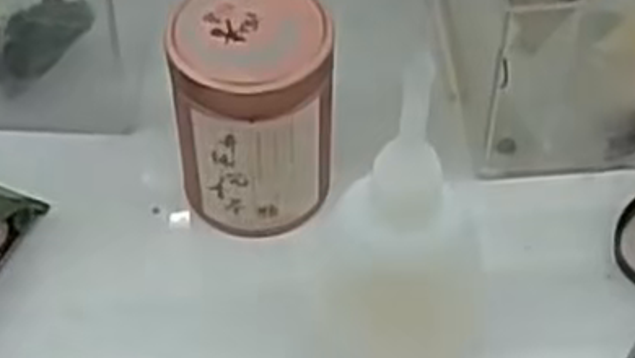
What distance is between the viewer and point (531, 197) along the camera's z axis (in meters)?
0.354

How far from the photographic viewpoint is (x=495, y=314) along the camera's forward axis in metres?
0.327

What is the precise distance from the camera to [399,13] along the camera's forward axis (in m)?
0.406

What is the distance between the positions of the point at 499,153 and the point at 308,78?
0.283 feet

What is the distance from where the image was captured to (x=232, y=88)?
299mm

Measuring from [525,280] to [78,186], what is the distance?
13.9cm

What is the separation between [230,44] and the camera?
30.7cm

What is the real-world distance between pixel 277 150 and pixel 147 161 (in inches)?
2.63

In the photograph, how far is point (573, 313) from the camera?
0.327m

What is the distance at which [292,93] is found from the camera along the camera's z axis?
30.5 cm

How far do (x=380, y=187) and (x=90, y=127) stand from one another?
0.142 m

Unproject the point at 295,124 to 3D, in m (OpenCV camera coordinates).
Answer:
(-0.006, -0.015, 0.313)

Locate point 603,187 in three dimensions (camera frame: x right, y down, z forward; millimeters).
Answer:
(86, 3, 356)

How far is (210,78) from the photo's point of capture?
0.301 m

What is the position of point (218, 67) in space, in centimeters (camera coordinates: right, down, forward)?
(-2.6, -2.9, 30.3)

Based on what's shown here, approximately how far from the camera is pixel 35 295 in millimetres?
337

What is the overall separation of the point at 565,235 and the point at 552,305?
0.97 inches
